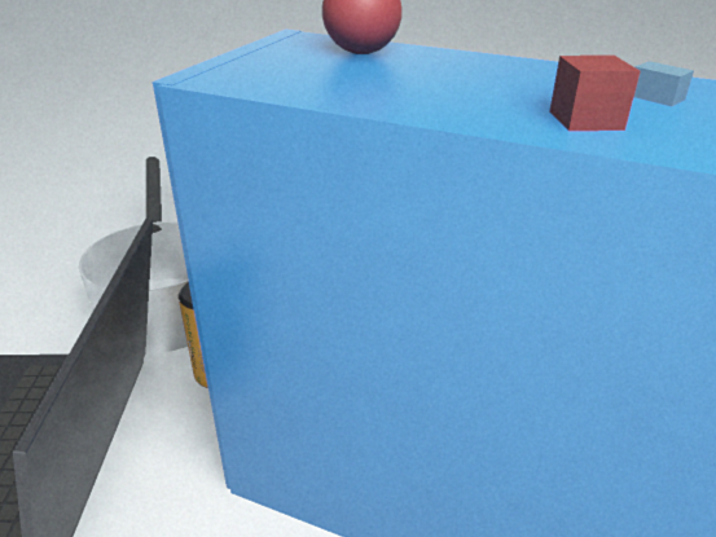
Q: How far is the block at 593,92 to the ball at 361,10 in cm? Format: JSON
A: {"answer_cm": 17.4}
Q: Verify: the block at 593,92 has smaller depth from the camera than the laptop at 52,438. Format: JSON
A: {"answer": true}
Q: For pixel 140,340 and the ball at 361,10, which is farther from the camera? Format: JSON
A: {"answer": "pixel 140,340"}
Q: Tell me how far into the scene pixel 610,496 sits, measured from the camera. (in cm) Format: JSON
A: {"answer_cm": 39.7}
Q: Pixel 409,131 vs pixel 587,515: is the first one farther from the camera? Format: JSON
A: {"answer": false}
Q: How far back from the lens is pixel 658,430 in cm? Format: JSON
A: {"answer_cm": 35.6}
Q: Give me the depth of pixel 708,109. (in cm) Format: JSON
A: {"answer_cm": 35.1}
